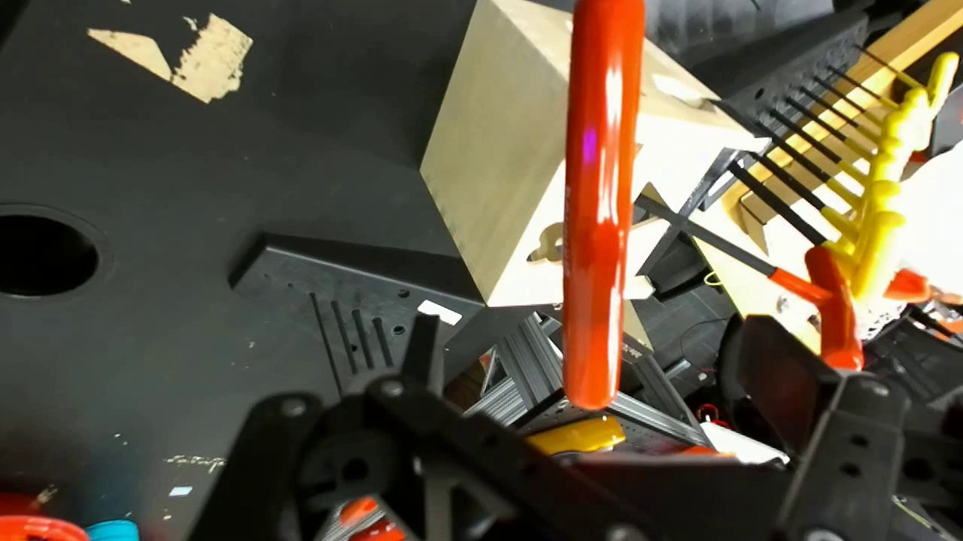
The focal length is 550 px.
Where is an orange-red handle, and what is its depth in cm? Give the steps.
Pixel: (596, 224)
Edges: (566, 201), (631, 205)
Size in the image = √((631 − 566)² + (205 − 201)²) = 65 px
True size ≈ 1.7 cm
Distance from the camera = focal length × true size / size in the image = 550 × 1.7 / 65 = 14.4 cm
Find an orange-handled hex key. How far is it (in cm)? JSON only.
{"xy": [827, 294], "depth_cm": 35.8}
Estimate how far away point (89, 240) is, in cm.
37.3
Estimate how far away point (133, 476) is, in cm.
58.2
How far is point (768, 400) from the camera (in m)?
0.142
